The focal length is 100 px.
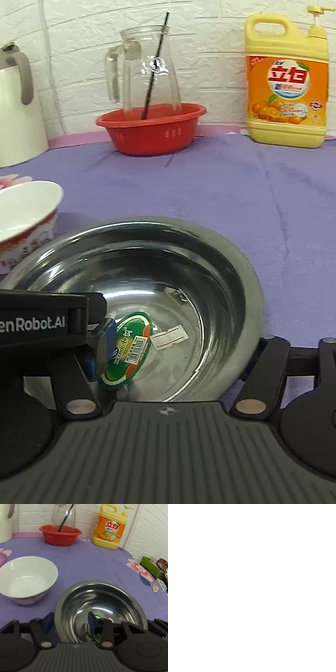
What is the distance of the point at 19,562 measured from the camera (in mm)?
174

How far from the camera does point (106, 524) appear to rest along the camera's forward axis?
1.335 feet

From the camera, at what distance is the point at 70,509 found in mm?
314

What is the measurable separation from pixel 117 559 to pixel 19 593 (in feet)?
1.266

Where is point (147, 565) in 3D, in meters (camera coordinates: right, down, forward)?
(0.491, -0.172, 0.671)

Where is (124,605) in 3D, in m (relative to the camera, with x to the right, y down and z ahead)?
(0.074, 0.031, 0.176)

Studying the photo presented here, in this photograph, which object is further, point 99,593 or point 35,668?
point 99,593

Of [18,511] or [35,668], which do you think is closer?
[35,668]

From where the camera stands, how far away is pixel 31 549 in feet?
1.030

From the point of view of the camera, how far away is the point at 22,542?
35.0 cm

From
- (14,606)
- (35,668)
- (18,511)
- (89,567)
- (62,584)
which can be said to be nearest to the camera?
(35,668)

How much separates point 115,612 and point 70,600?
0.085 metres

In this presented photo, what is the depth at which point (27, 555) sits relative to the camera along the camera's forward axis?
279 millimetres

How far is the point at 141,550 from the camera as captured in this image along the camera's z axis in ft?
2.184

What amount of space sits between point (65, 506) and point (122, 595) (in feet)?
1.216

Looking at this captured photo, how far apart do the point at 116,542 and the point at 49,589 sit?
0.430 metres

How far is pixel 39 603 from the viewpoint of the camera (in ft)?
0.570

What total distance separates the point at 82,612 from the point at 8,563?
0.168m

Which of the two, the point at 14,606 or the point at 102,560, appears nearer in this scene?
the point at 14,606

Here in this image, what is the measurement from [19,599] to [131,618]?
0.180m

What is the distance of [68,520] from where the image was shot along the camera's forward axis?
0.347 metres

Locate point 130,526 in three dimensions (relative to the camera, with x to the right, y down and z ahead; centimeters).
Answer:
(30.0, -38.7, 52.3)

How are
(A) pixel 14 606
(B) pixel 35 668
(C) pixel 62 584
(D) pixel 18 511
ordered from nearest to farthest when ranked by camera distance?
1. (B) pixel 35 668
2. (A) pixel 14 606
3. (C) pixel 62 584
4. (D) pixel 18 511
